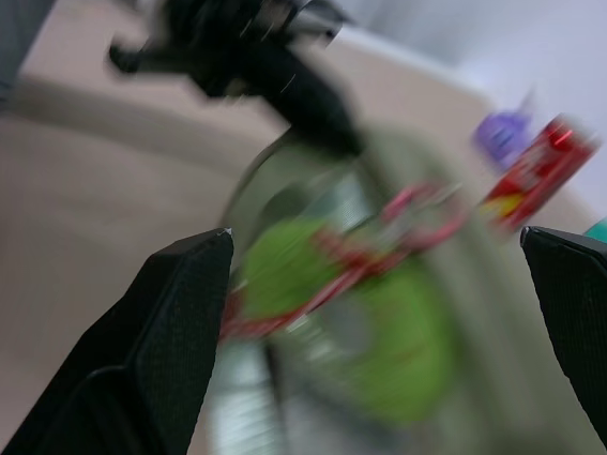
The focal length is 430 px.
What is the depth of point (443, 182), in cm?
17.8
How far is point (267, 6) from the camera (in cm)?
18.0
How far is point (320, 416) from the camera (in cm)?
18.0
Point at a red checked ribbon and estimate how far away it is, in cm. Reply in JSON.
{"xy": [360, 262], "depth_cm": 14.5}
